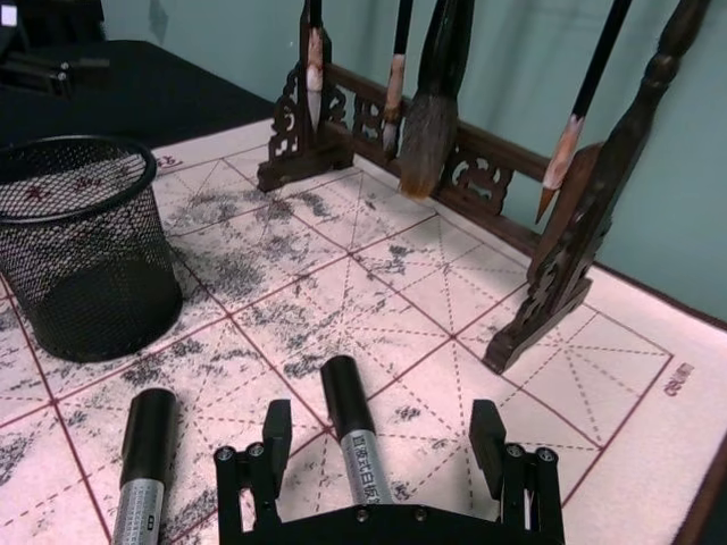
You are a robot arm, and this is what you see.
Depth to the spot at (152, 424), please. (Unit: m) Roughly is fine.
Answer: Approximately 0.21 metres.
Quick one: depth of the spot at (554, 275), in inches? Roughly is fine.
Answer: It's roughly 10 inches from the lens.
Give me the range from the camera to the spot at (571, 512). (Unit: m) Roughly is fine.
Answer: It's 0.21 metres away.
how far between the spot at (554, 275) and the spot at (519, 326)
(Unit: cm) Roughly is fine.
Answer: 3 centimetres
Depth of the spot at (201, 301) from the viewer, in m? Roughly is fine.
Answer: 0.30 metres.
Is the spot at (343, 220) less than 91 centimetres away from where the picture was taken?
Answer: Yes
